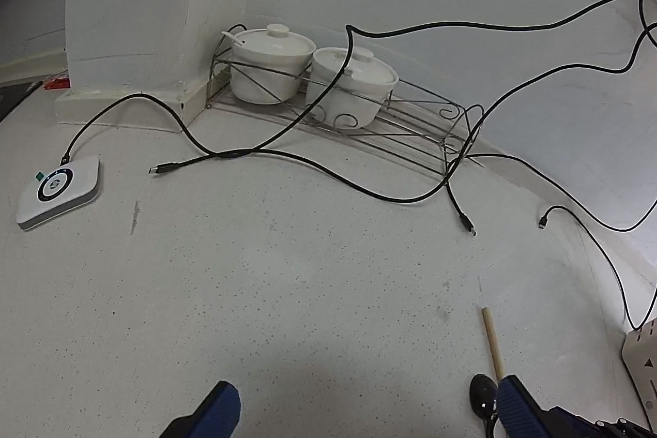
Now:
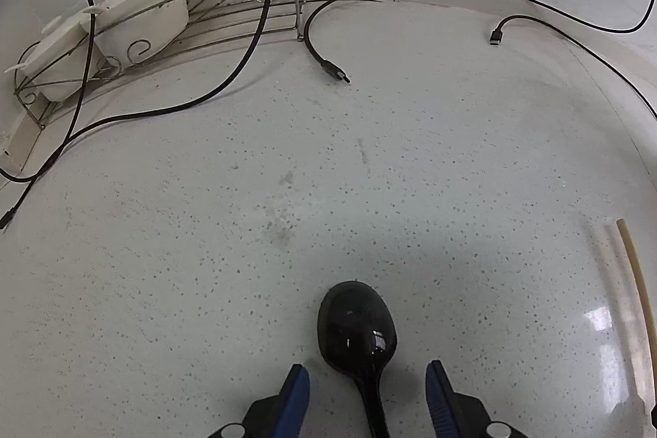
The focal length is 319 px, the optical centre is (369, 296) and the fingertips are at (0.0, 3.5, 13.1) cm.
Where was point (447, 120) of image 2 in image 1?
[514, 277]
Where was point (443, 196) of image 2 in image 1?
[510, 320]
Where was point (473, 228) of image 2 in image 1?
[520, 343]
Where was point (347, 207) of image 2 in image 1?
[472, 312]
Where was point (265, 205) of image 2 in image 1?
[436, 295]
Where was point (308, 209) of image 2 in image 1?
[456, 306]
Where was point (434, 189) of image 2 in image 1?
[507, 315]
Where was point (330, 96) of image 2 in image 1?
[464, 240]
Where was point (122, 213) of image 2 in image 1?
[335, 251]
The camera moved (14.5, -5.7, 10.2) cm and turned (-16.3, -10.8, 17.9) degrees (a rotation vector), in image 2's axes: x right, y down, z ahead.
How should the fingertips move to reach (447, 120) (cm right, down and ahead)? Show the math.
Match in image 1: (514, 277)
Lens distortion: too large to triangulate
Depth: about 16.9 cm
Right of the camera: about 4.8 cm
Down from the camera: about -10.7 cm
From the fingertips = (right, down, depth) - fingertips = (4.8, -10.7, 16.9) - (0.0, 3.5, 13.1) = (4.8, -14.2, 3.8) cm
Would closing now pinch that exact spot? no
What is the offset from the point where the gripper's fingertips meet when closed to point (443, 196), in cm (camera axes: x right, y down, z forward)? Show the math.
Match in image 1: (510, 320)
Lens distortion: too large to triangulate
Depth: about 15.4 cm
Right of the camera: about 3.8 cm
Down from the camera: about -5.1 cm
From the fingertips = (right, down, depth) - fingertips = (3.8, -5.1, 15.4) - (0.0, 3.5, 13.1) = (3.8, -8.6, 2.3) cm
Would closing now pinch that exact spot? no
